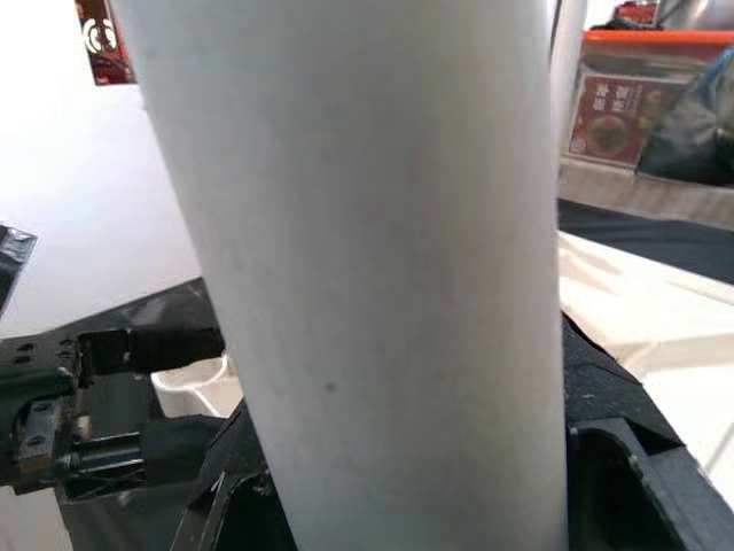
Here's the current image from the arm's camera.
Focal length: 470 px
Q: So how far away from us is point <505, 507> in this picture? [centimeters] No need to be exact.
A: 6 cm.
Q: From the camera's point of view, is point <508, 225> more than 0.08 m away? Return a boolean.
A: False
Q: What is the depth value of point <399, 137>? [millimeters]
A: Point <399, 137> sits about 44 mm away.
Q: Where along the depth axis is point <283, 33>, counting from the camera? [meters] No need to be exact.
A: Roughly 0.04 m.
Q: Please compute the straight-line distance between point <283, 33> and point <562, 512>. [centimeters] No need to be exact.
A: I'd say 7 cm.
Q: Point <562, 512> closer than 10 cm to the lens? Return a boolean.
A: True
